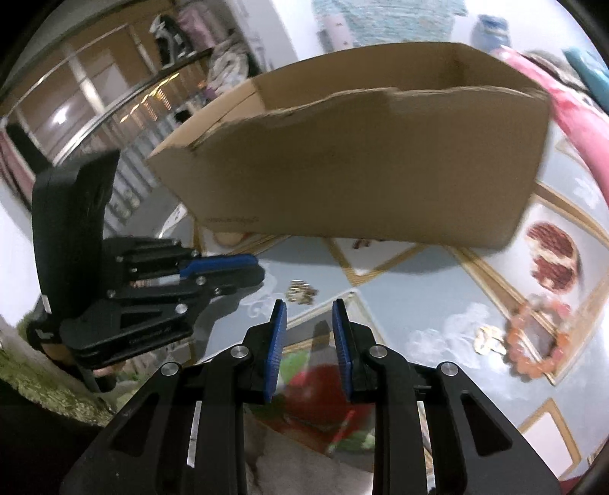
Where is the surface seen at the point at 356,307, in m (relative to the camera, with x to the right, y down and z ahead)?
(0.029, 0.037, 0.145)

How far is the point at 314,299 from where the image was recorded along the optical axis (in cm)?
16.0

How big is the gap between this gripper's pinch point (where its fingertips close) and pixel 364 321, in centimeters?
3.4

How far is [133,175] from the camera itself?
1.737m

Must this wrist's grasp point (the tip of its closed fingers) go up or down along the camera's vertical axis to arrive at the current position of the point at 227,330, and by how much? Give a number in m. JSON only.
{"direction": "down", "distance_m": 0.026}

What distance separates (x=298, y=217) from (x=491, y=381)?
176 mm

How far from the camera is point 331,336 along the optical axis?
140 mm

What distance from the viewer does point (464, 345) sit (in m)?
0.105

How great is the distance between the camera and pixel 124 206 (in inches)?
67.67

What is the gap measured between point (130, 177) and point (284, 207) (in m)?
2.426

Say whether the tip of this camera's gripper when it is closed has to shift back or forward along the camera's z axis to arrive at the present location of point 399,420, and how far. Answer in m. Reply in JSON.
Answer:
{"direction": "back", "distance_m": 0.083}

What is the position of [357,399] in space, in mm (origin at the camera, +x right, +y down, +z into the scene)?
(16, 50, 66)

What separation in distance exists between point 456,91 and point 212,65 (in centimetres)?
241.7

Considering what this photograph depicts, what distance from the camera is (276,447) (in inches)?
4.25

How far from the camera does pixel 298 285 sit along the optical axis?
0.563 ft

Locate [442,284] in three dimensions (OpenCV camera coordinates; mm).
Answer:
(84, 22, 133)

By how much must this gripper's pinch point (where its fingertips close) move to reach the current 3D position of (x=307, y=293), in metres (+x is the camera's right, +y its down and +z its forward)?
(-0.003, -0.007, 0.036)

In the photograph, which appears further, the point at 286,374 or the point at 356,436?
the point at 286,374

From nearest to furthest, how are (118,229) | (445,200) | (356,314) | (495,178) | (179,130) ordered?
1. (495,178)
2. (445,200)
3. (356,314)
4. (179,130)
5. (118,229)

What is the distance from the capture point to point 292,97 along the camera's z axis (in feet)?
0.904

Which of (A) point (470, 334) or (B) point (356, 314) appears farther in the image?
(B) point (356, 314)

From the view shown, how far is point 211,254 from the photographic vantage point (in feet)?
0.749

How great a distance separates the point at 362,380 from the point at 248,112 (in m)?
0.323

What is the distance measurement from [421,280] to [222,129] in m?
0.162

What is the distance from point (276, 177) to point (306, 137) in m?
0.040

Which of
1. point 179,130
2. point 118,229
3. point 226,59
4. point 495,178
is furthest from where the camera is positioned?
point 118,229

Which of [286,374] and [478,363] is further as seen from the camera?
[286,374]
